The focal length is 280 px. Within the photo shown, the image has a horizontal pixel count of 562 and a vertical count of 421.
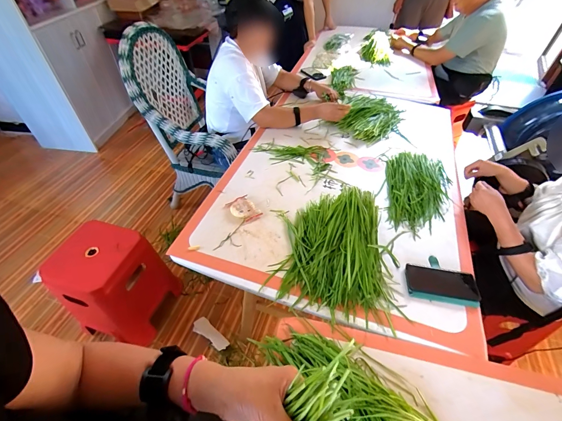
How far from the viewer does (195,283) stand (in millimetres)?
1572

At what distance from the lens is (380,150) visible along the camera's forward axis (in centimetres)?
117.5

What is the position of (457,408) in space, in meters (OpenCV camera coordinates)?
(0.338, 0.378, 0.550)

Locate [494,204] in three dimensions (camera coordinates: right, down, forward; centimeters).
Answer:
(66.2, -1.9, 87.8)

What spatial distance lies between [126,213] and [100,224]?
838 mm

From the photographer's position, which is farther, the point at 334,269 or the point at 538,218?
the point at 538,218

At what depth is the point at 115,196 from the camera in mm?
2087

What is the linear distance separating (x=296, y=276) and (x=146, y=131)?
2426 mm

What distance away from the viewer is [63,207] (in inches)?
80.05

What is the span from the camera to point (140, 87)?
4.516 ft

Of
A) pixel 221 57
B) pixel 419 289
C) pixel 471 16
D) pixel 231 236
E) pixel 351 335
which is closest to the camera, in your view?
pixel 351 335

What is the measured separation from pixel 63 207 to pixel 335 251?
218.8 cm

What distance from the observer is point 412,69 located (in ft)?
5.742

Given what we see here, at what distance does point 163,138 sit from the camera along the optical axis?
1579mm

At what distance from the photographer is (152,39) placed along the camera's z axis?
55.59 inches

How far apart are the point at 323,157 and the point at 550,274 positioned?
740 millimetres

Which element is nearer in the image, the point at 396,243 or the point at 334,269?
the point at 334,269

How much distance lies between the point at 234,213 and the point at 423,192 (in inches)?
24.58

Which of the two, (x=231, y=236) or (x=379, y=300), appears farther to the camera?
(x=231, y=236)

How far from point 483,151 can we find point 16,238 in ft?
11.159

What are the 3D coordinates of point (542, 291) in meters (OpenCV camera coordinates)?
(0.721, 0.223, 0.790)

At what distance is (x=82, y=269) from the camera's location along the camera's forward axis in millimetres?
1094

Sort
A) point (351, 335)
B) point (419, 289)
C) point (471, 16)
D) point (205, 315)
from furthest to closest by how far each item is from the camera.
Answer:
1. point (471, 16)
2. point (205, 315)
3. point (419, 289)
4. point (351, 335)
